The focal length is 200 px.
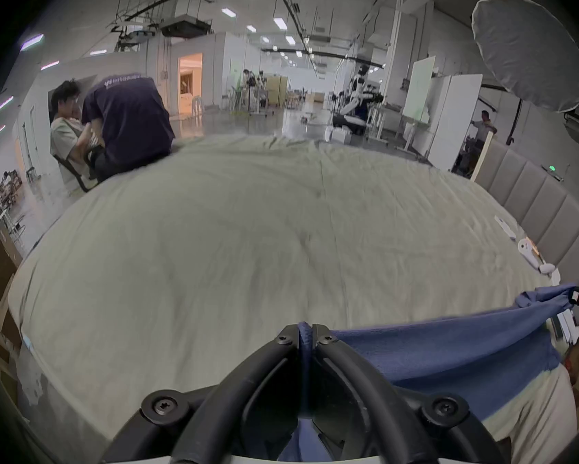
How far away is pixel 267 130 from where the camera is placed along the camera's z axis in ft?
10.958

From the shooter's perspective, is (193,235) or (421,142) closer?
(193,235)

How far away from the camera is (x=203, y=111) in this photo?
16.983 feet

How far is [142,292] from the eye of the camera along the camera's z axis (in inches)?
9.03

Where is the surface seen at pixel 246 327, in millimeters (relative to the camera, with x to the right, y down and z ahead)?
(-53, 113, 213)

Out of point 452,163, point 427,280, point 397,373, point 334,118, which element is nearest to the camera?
point 397,373

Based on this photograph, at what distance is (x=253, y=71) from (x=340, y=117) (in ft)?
11.799

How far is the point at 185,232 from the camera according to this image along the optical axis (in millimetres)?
337

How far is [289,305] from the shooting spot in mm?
241

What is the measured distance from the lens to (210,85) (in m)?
4.884

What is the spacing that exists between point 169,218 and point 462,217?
33.08 inches

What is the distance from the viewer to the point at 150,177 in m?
0.536

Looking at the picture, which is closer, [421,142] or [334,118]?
[421,142]

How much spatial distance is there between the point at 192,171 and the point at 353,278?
557 millimetres

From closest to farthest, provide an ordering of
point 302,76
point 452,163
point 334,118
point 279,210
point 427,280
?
1. point 427,280
2. point 279,210
3. point 452,163
4. point 334,118
5. point 302,76

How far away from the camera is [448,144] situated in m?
2.097

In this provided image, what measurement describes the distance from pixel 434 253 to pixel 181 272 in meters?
0.476

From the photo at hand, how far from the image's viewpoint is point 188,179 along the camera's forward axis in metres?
0.510

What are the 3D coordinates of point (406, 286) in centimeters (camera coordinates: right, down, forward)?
(19.0, 8.8, 27.1)

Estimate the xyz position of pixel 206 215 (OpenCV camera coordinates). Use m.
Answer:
(-0.169, -0.034, 0.379)

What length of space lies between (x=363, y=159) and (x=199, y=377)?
855 millimetres

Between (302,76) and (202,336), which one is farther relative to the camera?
(302,76)

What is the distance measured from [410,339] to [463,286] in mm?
279
